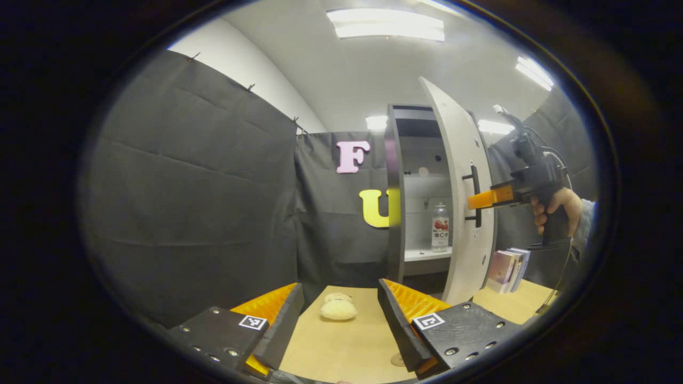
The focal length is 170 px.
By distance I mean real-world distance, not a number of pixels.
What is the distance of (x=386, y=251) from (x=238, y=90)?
179.6 centimetres

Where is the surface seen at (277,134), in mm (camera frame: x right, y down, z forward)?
(-561, -617, 1395)

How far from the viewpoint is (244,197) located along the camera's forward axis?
945 mm

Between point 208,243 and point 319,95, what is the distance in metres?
3.398

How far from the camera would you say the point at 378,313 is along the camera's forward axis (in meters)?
0.620

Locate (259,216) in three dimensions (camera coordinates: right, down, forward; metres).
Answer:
(-0.531, 0.174, 1.039)

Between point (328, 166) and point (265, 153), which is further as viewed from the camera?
point (328, 166)

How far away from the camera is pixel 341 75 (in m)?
2.274

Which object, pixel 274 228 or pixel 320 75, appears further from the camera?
pixel 320 75

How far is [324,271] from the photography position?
122.5 cm

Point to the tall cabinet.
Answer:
(396, 198)

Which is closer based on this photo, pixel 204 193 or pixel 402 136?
pixel 204 193

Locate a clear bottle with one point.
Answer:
(440, 227)

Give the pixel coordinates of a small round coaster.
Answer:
(396, 359)

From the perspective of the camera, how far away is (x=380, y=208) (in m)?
1.379

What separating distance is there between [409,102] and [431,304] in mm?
3741

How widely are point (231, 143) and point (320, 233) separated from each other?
3.271 ft

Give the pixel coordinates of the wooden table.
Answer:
(341,346)

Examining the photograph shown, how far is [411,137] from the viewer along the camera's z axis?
95.2 centimetres

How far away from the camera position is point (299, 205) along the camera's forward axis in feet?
4.705

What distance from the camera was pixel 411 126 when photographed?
76.5cm
